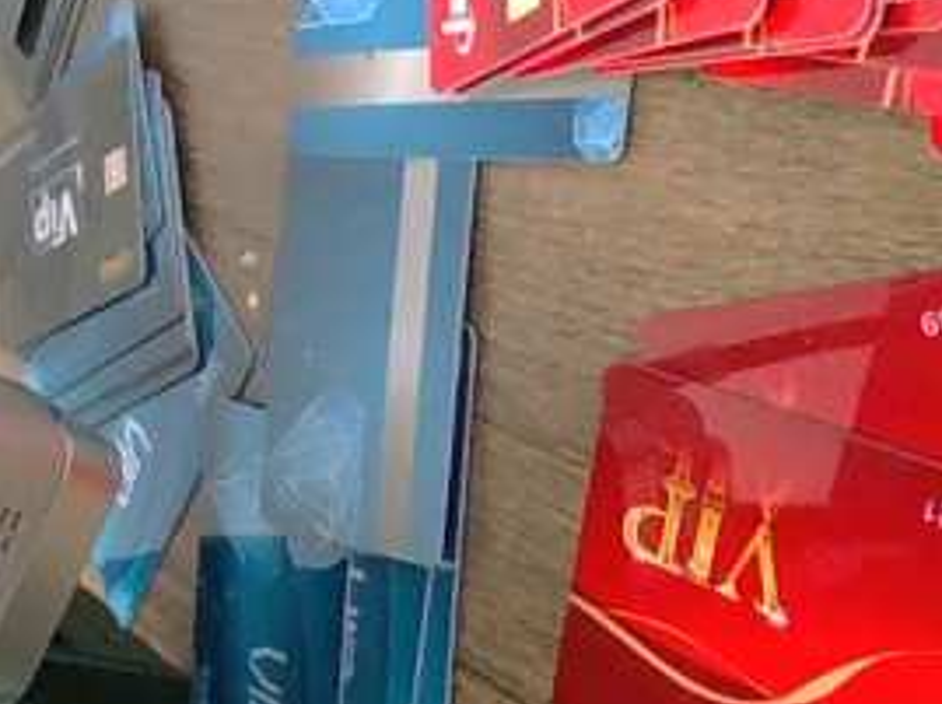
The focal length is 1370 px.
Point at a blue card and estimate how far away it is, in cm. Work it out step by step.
Position in the image: (369, 285)
Edge pixels: (346, 549), (380, 158)
Apparent size = sqrt((380 - 346)**2 + (549 - 158)**2) = 392 px
True size ~ 6.7 cm
Depth = focal length * true size / apparent size = 1370 * 6.7 / 392 = 23.4 cm
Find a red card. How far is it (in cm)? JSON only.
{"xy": [908, 670], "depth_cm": 15.5}
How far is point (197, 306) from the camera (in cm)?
28.0
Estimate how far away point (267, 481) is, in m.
0.260
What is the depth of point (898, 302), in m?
0.156
